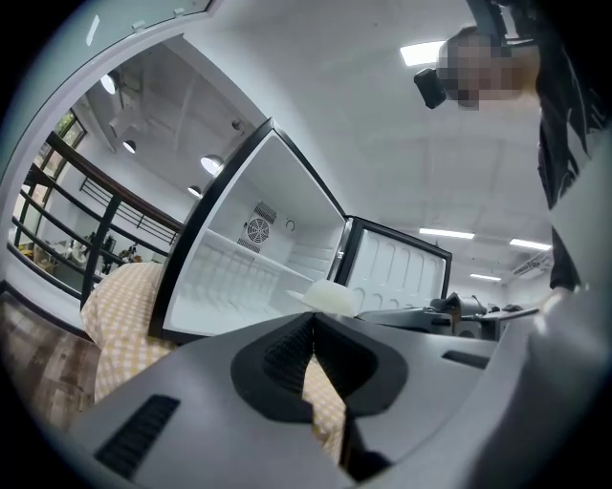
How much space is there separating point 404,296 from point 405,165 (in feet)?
10.235

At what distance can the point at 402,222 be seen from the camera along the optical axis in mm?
3820

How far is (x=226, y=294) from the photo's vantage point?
420 millimetres

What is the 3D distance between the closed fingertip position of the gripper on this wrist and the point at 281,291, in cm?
45.7

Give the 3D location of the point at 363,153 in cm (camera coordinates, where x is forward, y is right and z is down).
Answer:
(252.5, 112.8, -184.0)

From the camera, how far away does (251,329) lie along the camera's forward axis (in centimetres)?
7.7

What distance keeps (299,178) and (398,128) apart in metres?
2.783

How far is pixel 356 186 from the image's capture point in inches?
103.41

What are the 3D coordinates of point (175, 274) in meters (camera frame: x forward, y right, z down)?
(0.169, -0.196, 0.045)

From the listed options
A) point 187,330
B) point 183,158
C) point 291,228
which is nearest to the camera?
point 187,330

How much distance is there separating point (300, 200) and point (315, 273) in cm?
25.2

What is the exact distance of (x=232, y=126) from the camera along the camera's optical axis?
6.723 ft

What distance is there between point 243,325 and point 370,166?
11.174 ft

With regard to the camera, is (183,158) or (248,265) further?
(183,158)

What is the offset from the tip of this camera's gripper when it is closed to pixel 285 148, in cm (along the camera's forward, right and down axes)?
(17.9, -5.8, -27.0)

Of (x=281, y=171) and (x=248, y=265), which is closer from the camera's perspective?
(x=281, y=171)

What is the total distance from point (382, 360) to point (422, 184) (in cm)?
377.7

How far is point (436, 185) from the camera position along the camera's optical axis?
2.385 meters

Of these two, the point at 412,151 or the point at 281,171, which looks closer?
the point at 281,171

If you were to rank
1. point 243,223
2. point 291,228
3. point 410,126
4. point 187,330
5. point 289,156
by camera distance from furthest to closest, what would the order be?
point 410,126 → point 291,228 → point 243,223 → point 289,156 → point 187,330

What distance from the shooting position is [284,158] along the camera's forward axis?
1.031ft

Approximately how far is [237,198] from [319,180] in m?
0.261

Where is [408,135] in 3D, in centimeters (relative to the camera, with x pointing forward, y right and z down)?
(183.4, 173.9, -188.9)

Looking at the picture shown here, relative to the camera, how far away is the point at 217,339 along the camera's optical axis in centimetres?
6.3

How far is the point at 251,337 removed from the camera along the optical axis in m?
0.069

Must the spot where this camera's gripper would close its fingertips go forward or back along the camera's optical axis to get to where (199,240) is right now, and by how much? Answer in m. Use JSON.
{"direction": "forward", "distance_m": 0.084}

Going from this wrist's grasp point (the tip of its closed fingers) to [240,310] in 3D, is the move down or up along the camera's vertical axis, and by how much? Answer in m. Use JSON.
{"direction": "down", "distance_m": 0.145}
